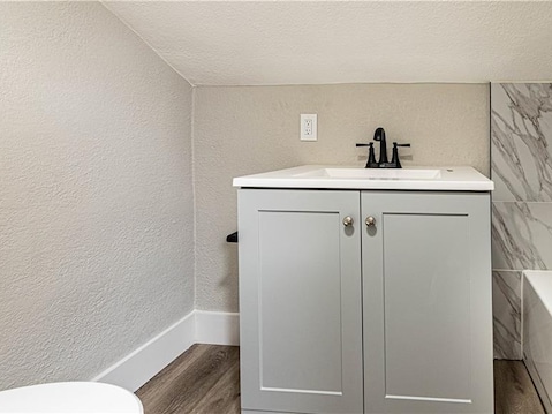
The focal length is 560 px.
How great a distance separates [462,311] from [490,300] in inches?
3.2

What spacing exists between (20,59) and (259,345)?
3.47 ft

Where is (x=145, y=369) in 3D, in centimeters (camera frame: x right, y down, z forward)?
(-48, 60, 206)

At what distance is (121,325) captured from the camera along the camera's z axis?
1.92 meters

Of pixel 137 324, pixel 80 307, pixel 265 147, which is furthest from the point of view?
pixel 265 147

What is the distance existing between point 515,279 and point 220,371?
3.97ft

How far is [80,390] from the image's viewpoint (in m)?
1.09

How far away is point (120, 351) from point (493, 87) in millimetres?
1701

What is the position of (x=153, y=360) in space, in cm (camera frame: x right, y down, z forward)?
(-46, 58, 212)

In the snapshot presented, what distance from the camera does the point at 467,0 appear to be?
173 cm

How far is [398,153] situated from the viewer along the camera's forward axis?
229cm

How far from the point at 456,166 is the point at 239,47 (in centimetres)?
98

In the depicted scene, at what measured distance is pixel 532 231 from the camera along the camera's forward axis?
2.21 m

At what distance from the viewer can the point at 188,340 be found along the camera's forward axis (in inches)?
95.8

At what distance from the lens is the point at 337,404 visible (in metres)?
1.69

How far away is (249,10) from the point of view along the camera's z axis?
6.08 ft

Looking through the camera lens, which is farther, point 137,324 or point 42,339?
point 137,324

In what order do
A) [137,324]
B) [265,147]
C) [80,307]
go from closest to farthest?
[80,307]
[137,324]
[265,147]

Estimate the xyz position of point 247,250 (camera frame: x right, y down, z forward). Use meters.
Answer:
(-0.09, 0.13, 1.73)

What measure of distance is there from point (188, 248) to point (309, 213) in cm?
91

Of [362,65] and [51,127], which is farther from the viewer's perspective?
[362,65]

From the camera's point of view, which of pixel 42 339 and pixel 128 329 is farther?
pixel 128 329

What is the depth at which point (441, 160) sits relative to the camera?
2.28 metres
